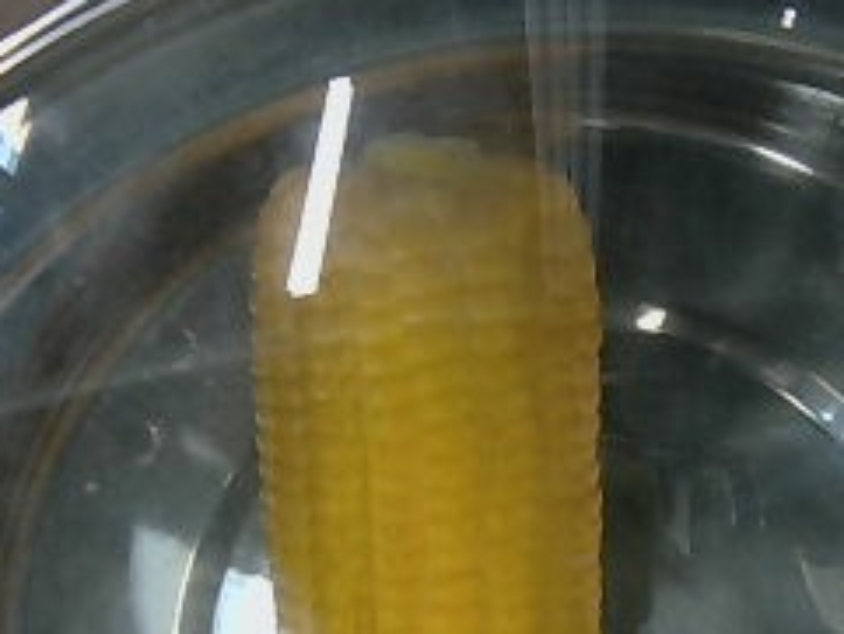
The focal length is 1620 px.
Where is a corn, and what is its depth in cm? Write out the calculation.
Pixel: (429, 341)
Edge pixels: (267, 513), (600, 513)
Size in the image = 600 - 267 = 333 px
Physical size: about 4.8 cm
Distance = focal length * physical size / size in the image = 1620 * 4.8 / 333 = 23.4 cm
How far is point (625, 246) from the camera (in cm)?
25.4
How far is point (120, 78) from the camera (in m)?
0.178
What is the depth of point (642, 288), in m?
0.265
